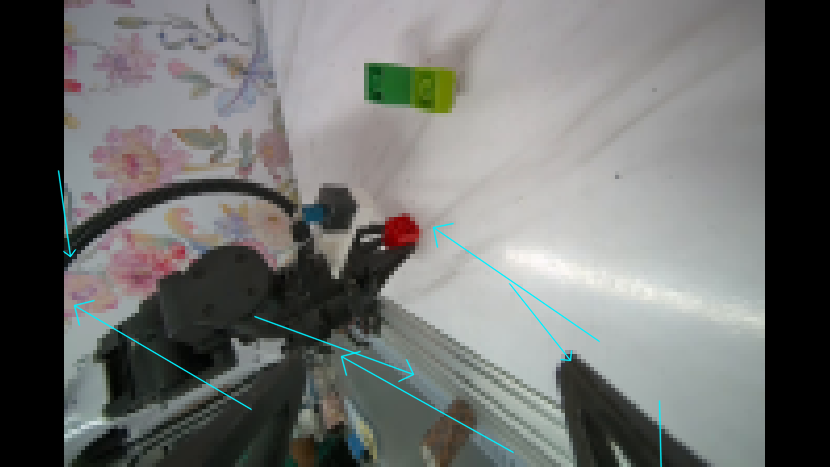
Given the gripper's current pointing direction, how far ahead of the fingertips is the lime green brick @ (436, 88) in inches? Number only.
7
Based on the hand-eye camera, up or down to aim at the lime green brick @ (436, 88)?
up
